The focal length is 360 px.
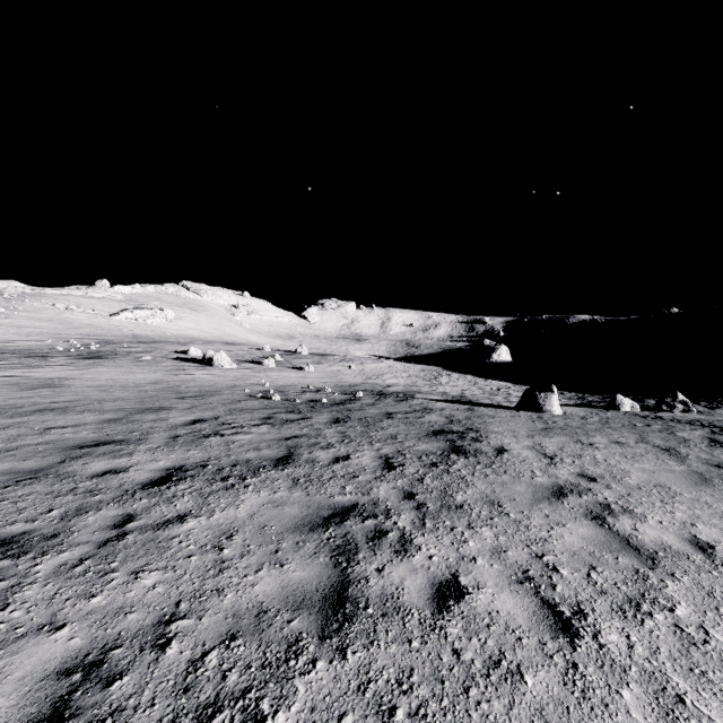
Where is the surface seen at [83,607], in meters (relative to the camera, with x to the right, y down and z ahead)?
(-2.51, 2.22, 3.26)

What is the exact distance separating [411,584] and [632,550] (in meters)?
3.22

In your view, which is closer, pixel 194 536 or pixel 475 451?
pixel 194 536

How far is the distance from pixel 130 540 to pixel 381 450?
5206 mm

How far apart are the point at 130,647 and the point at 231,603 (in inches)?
31.9

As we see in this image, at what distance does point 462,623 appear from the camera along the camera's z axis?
3369mm

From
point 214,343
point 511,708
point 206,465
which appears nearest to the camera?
point 511,708

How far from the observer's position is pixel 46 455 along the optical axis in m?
6.89

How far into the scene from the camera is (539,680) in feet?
9.31

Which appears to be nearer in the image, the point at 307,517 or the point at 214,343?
the point at 307,517

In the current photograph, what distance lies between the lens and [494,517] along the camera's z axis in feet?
17.9

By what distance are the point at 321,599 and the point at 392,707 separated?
3.87ft

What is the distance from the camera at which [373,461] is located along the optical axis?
25.0 ft

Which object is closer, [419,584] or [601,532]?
[419,584]

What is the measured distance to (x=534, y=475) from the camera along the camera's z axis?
7383 mm

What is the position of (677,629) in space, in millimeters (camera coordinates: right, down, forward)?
(3040, 2583, 3480)

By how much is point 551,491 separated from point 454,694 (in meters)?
4.79

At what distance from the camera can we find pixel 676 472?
8.15 meters

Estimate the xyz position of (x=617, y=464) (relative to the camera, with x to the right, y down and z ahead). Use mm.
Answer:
(5978, 2415, 8445)

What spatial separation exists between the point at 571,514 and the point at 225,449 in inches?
262

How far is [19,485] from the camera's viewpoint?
219 inches

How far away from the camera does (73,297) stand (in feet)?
198

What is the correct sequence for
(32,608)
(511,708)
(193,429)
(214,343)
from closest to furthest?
(511,708) < (32,608) < (193,429) < (214,343)
